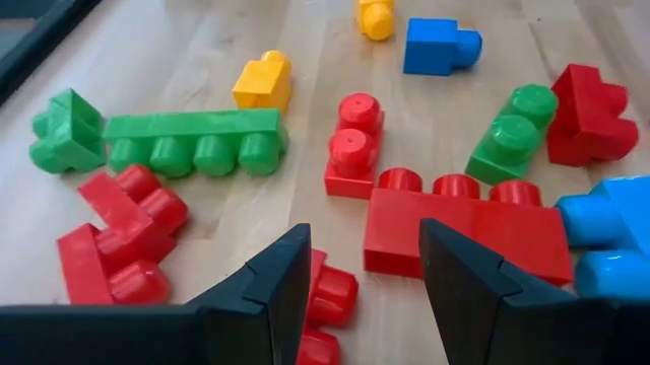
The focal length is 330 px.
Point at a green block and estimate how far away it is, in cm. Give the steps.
Location: (179, 142)
Edges: (195, 113), (196, 169)
Size in the image = sqrt((196 - 195)^2 + (169 - 113)^2) = 56 px
Actual size ≈ 4.0 cm
Distance = focal length * actual size / size in the image = 330 * 4.0 / 56 = 23.6 cm
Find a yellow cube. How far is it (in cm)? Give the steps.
Location: (262, 86)
Edges: (240, 77), (290, 82)
Size in the image = sqrt((290 - 240)^2 + (82 - 77)^2) = 50 px
Actual size ≈ 4.0 cm
Distance = focal length * actual size / size in the image = 330 * 4.0 / 50 = 26.4 cm
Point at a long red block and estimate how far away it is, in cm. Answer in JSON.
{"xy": [506, 222], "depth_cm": 16.2}
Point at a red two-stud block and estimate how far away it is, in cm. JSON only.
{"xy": [592, 136], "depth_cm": 18.9}
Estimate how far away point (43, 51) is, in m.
0.346
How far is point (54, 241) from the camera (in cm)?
22.0
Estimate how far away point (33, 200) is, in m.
0.242
